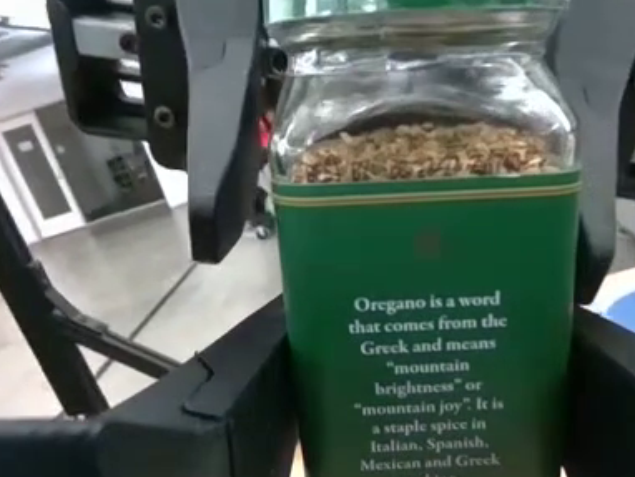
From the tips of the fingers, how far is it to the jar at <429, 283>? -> 3.6 cm
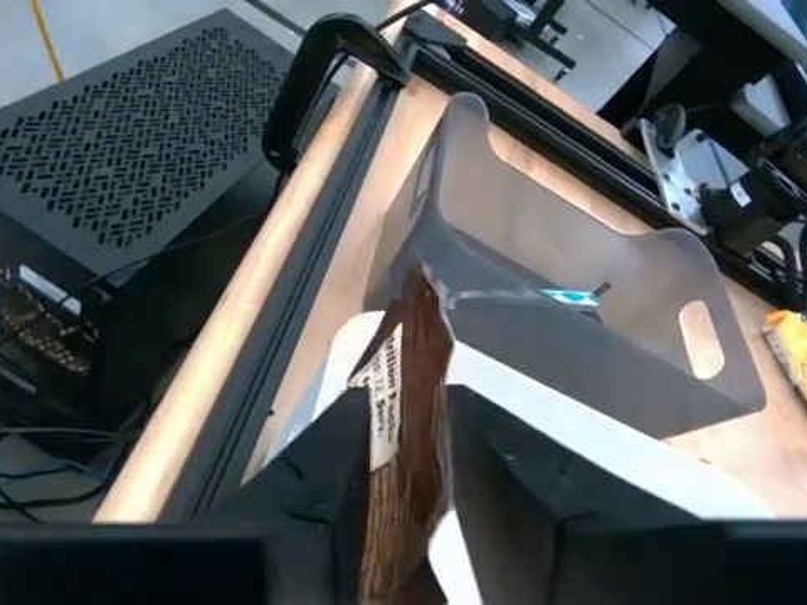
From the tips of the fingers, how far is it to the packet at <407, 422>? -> 0.4 cm
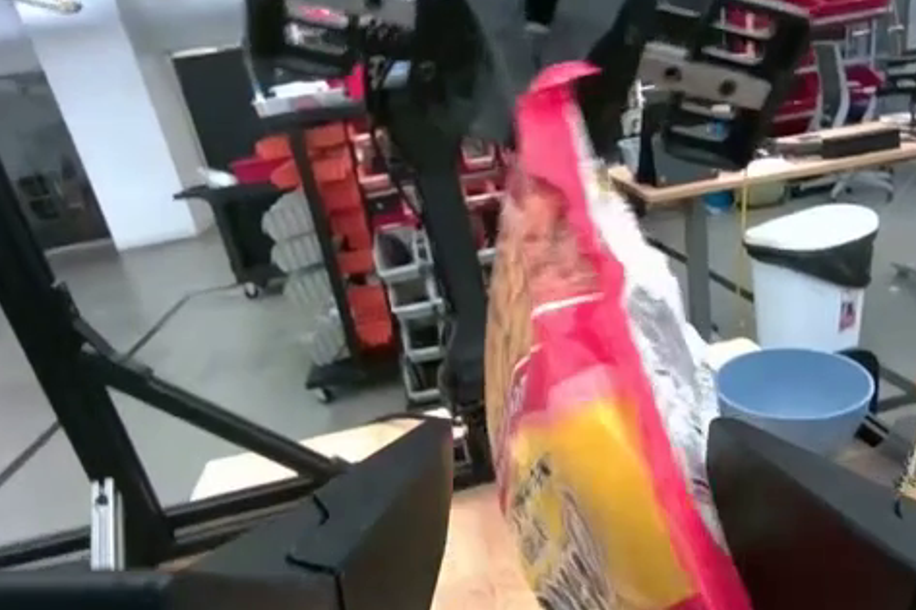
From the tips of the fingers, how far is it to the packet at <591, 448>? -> 1.1 cm
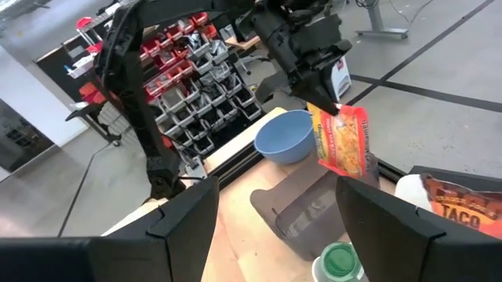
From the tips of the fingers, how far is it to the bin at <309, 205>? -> 38.7 cm
